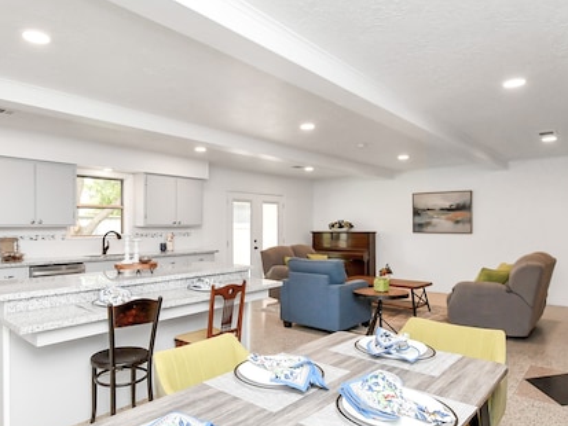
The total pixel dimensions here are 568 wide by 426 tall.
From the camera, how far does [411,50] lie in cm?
283

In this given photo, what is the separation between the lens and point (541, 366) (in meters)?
4.27

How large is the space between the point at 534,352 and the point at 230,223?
193 inches

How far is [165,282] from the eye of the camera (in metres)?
3.26

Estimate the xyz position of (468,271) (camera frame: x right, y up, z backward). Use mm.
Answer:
(3277, -1071, -8149)

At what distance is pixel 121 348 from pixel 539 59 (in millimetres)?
3365

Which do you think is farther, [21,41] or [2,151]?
[2,151]

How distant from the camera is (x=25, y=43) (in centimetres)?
240

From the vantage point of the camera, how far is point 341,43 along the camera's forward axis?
8.73 ft

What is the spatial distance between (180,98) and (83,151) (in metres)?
2.28

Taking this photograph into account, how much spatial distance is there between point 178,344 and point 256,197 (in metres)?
5.56

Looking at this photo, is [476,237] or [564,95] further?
[476,237]

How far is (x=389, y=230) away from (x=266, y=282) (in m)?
5.57

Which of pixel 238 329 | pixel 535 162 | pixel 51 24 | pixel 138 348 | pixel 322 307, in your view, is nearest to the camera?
pixel 51 24

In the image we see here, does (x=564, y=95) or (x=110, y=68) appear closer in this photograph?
(x=110, y=68)

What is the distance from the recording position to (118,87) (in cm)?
324

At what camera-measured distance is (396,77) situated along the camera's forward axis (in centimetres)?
333

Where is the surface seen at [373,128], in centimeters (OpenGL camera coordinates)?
(98, 95, -500)

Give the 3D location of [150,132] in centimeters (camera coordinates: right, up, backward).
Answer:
(-132, 79, -407)

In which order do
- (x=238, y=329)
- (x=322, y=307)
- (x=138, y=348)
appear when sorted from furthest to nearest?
(x=322, y=307)
(x=238, y=329)
(x=138, y=348)

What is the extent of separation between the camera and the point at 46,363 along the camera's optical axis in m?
2.47

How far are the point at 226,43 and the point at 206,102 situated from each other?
1.56 metres

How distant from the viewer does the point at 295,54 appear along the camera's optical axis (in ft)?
8.28
